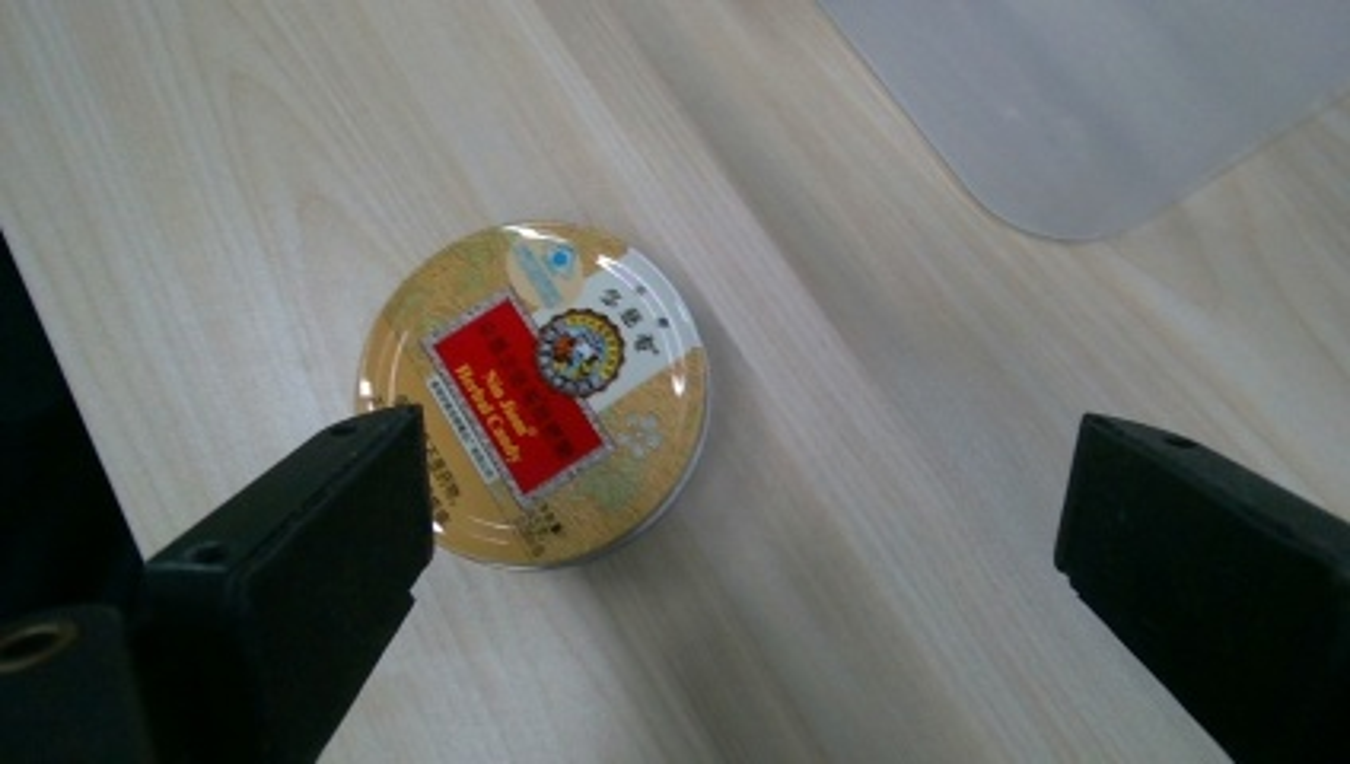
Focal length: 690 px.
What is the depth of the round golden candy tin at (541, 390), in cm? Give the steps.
Actual size ≈ 6.8 cm
Opposite edges: (455, 247), (628, 533)
Size in the image = √((628 − 455)² + (533 − 247)²) = 334 px
Distance = focal length × actual size ÷ size in the image = 690 × 6.8 ÷ 334 = 14.0 cm
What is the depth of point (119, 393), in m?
0.162
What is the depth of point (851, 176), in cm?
17.0
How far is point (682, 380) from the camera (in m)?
0.135
